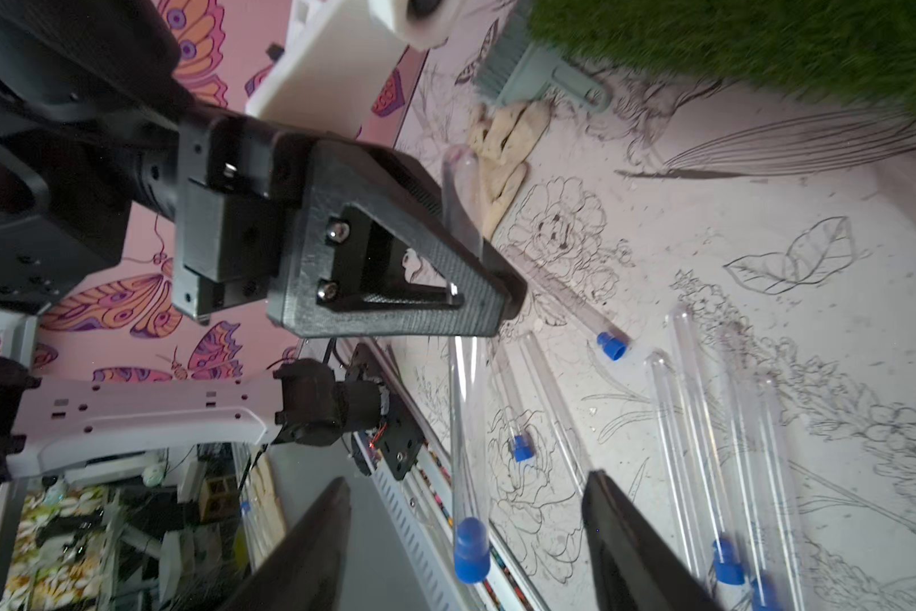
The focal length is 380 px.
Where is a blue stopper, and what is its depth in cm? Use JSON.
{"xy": [472, 535], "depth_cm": 15.2}
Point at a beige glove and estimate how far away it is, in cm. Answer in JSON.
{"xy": [502, 140], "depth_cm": 42.1}
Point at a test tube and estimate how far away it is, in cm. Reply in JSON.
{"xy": [611, 339], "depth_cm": 30.5}
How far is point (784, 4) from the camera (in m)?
0.236
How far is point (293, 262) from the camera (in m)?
0.133
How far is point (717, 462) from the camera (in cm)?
25.4
